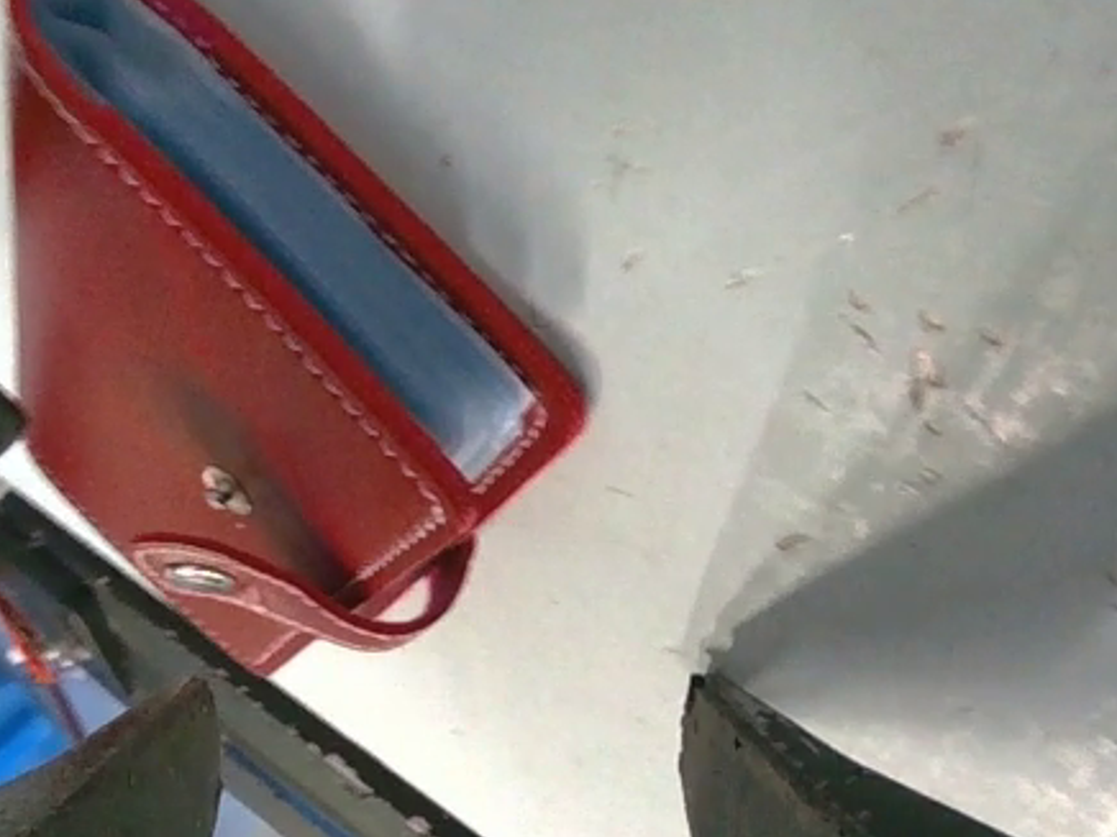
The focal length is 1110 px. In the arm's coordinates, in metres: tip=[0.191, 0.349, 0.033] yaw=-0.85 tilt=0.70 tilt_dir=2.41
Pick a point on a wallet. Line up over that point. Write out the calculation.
Wallet: at (298, 400)
Going straight down, the gripper lands at: (544, 595)
Error right in the picture ≈ -0.022 m
Error up in the picture ≈ 0.043 m
Picture right, in the arm's axes = (cos(yaw), sin(yaw)) = (cos(-0.85), sin(-0.85)) = (0.660, -0.751)
Picture up, in the arm's axes = (-sin(yaw), cos(yaw)) = (0.751, 0.660)
Move = error right × picture right + error up × picture up = -0.022 × (0.660, -0.751) + 0.043 × (0.751, 0.660) = (0.018, 0.045) m
New position = tip + move = (0.191, 0.349) + (0.018, 0.045) = (0.209, 0.394) m
Distance to move = √(0.018² + 0.045²) = 0.048 m
Lined up already (within 0.02 m)? 0.048 ≥ 0.02, so no
